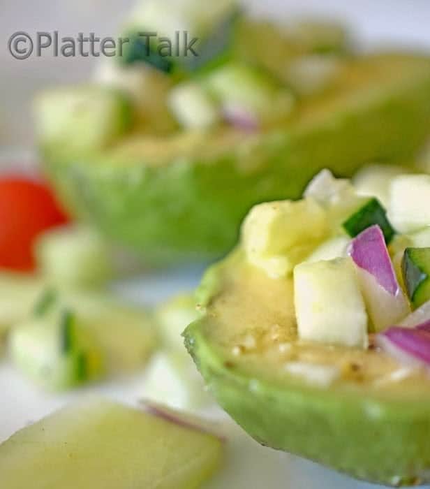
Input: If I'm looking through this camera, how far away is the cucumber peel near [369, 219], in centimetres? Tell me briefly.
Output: About 23.1 centimeters from the camera.
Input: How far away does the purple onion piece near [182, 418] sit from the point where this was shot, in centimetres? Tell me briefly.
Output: Around 24.5 centimeters.
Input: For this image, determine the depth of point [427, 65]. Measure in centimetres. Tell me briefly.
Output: Roughly 33.8 centimeters.
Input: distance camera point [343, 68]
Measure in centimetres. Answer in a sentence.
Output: It's about 33.8 centimeters away.
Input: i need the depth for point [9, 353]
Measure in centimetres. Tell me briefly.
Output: 29.6 centimeters.
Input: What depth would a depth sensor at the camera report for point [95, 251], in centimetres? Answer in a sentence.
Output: It's roughly 33.3 centimeters from the lens.
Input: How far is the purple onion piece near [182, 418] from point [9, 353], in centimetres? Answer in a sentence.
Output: It's about 6.3 centimeters.
